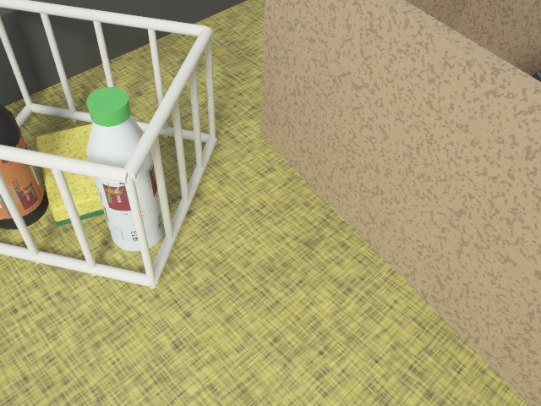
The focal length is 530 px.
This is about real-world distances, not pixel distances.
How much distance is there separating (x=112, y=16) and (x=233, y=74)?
0.690 feet

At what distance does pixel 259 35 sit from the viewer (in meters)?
0.728

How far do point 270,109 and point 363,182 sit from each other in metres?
0.141

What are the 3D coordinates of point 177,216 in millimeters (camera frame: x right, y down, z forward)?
(-88, 12, 495)

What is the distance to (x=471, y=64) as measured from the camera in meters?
0.321

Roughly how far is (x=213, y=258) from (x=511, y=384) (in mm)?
262

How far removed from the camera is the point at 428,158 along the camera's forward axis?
384mm

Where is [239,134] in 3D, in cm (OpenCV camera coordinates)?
(-3.5, -7.6, 59.2)

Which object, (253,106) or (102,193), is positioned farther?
(253,106)

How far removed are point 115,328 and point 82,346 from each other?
28mm

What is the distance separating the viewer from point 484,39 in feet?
2.104

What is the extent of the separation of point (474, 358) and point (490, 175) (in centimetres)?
16.6

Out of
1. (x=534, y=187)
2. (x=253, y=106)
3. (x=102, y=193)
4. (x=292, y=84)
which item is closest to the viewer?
(x=534, y=187)

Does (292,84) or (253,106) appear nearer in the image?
(292,84)

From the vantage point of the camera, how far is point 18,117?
0.579 meters

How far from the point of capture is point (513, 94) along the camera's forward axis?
305mm

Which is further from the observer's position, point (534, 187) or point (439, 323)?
point (439, 323)

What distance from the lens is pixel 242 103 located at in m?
0.629

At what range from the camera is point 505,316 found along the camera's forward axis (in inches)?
15.23

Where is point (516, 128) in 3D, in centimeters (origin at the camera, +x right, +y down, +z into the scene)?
(14.3, -4.4, 31.3)

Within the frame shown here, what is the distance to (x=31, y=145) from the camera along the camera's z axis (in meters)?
0.567

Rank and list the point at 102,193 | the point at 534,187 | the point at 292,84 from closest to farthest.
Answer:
the point at 534,187 → the point at 102,193 → the point at 292,84

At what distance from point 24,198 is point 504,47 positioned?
1.796 ft
